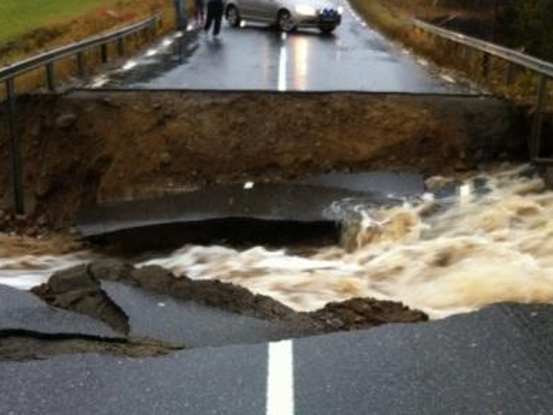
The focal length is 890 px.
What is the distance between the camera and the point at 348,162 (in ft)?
40.6

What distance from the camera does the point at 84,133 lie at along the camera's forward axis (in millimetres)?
12863

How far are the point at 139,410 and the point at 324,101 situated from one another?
30.8 ft

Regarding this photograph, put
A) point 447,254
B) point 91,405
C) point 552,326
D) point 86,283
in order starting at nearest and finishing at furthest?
point 91,405 < point 552,326 < point 86,283 < point 447,254

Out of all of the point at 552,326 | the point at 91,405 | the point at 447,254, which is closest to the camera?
the point at 91,405

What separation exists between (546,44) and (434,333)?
39.7 m

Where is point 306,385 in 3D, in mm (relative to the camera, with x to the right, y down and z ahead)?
(151, 906, 4520)

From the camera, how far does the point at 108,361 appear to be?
491 cm

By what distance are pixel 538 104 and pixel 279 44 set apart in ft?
43.2

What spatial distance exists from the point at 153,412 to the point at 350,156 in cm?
849

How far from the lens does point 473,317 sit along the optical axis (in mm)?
5441

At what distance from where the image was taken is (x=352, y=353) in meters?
4.94

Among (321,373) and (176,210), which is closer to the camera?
(321,373)

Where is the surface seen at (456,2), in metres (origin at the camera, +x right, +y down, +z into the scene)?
(14.15, -16.16, 69.62)

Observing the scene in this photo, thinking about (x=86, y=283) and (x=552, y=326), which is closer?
(x=552, y=326)

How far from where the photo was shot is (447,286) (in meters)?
7.38

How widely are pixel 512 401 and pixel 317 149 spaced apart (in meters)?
8.40

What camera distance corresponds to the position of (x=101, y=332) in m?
5.45

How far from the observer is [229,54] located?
68.5ft

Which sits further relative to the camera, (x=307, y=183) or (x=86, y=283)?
(x=307, y=183)

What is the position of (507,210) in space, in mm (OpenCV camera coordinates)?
(2553, 31, 9768)

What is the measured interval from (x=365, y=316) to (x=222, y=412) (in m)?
2.13

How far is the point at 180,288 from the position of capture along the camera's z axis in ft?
21.8
